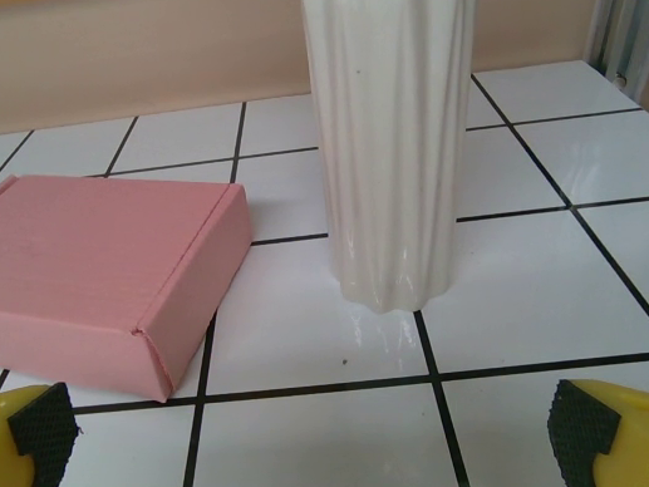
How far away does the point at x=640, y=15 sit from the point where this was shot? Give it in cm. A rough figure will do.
about 42 centimeters
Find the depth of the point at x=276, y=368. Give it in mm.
about 221 millimeters
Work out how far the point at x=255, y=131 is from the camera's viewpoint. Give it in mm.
about 394 millimeters
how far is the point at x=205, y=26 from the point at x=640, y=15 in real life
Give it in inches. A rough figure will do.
about 15 inches
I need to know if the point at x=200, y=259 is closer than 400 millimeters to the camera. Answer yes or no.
yes
